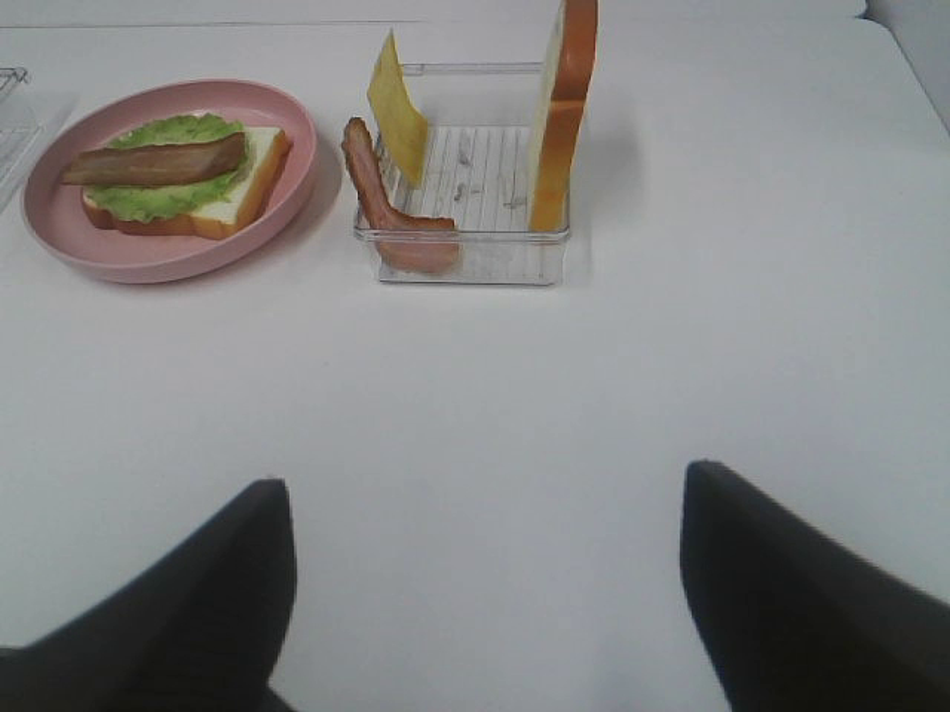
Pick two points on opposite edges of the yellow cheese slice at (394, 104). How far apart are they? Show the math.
Real size ≈ 9.0 cm
Opposite edges: (377, 59), (422, 178)
Apparent size = √((422 - 377)² + (178 - 59)²) = 127 px
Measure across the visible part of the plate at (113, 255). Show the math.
Real size ≈ 19.8 cm
Opposite edges: (32, 229), (315, 135)
Apparent size = √((315 - 32)² + (229 - 135)²) = 298 px
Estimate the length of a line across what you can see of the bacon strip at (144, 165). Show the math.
Real size ≈ 12.5 cm
Opposite edges: (62, 175), (242, 154)
Apparent size = √((242 - 62)² + (175 - 154)²) = 181 px
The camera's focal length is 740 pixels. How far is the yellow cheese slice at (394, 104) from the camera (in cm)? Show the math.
Distance from the camera = focal length × real size / apparent size = 740 × 9.0 / 127 = 52.4 cm
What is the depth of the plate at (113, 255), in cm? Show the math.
Distance from the camera = focal length × real size / apparent size = 740 × 19.8 / 298 = 49.2 cm
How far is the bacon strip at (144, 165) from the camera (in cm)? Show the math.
Distance from the camera = focal length × real size / apparent size = 740 × 12.5 / 181 = 51.1 cm
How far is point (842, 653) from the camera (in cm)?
7.3
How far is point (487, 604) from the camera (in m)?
0.34
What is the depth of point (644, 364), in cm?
42.9
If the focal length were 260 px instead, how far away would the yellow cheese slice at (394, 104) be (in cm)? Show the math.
Distance from the camera = focal length × real size / apparent size = 260 × 9.0 / 127 = 18.4 cm
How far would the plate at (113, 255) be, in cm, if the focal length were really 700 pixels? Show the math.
Distance from the camera = focal length × real size / apparent size = 700 × 19.8 / 298 = 46.5 cm
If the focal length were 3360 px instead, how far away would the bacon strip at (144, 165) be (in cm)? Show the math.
Distance from the camera = focal length × real size / apparent size = 3360 × 12.5 / 181 = 232.0 cm
